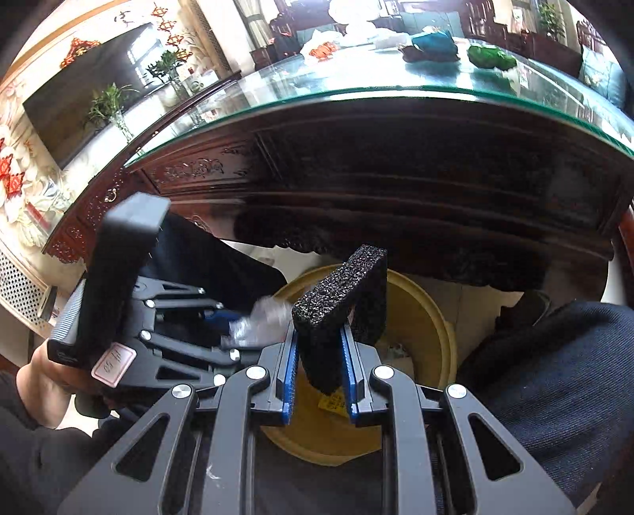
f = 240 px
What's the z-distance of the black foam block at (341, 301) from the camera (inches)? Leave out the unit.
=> 4.2
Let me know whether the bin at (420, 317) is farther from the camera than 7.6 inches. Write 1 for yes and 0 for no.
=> 1
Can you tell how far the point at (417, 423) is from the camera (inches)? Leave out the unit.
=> 2.0
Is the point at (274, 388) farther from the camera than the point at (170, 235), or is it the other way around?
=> point at (170, 235)
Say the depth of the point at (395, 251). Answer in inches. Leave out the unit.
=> 12.7
